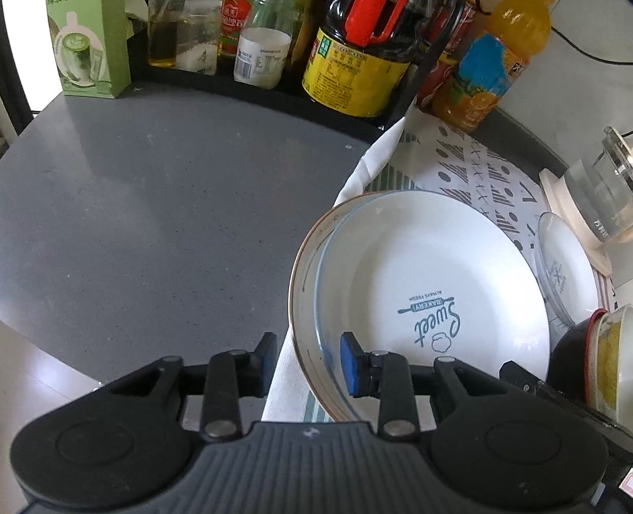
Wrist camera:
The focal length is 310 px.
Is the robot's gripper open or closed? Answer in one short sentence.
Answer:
The gripper is open, with a gap between its two fingers.
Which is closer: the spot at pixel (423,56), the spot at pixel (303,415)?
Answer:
The spot at pixel (303,415).
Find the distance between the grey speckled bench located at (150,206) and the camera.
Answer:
22.1cm.
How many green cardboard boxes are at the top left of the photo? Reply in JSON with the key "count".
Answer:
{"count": 1}
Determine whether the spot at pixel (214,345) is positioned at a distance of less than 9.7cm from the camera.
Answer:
No.
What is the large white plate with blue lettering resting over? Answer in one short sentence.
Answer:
It is over a patterned white cloth on a grey countertop, with another plate behind it.
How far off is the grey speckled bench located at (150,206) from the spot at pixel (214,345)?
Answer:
12.5cm.
